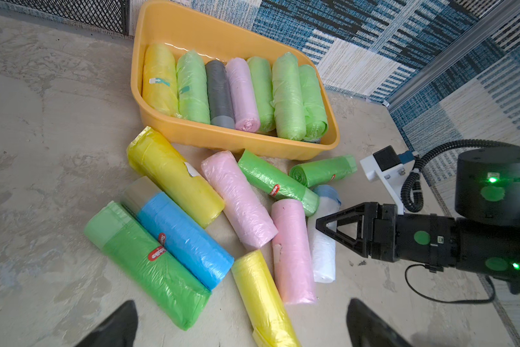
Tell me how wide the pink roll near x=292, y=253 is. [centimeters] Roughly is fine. 5
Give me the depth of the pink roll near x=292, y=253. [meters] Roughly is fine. 0.29
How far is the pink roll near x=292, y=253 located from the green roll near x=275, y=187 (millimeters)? 95
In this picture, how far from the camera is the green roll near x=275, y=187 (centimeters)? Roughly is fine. 33
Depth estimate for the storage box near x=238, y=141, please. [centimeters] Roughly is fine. 32
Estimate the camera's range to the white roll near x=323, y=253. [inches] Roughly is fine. 13
